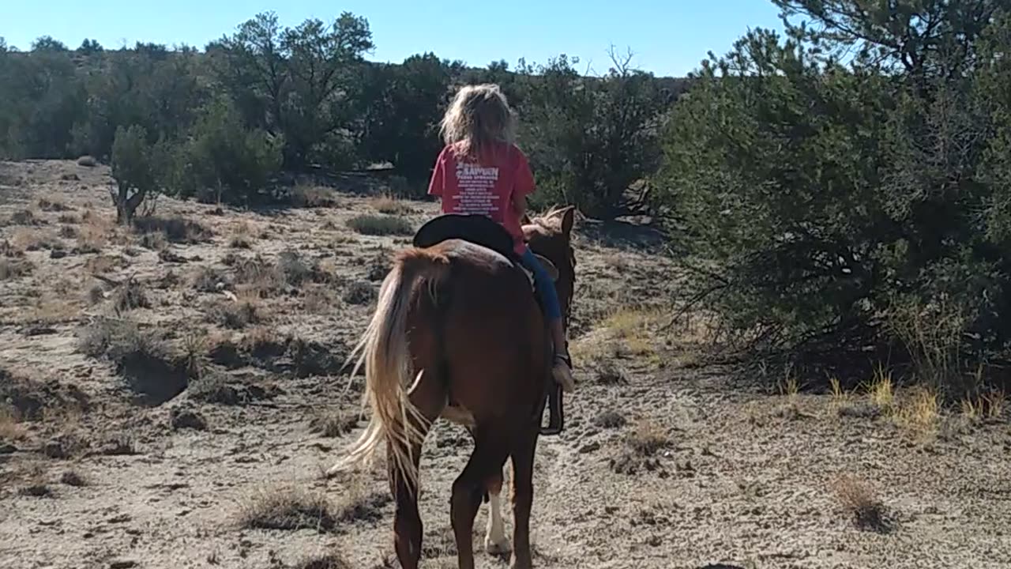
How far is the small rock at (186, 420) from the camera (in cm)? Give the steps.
Edges: (169, 419), (206, 421)
Real span ≈ 34.3 cm
Apparent span = √((206 - 169)² + (421 - 419)²) = 37 px
Focal length ≈ 1020 px
Depth = focal length × real span / apparent span = 1020 × 34.3 / 37 = 945.6 cm
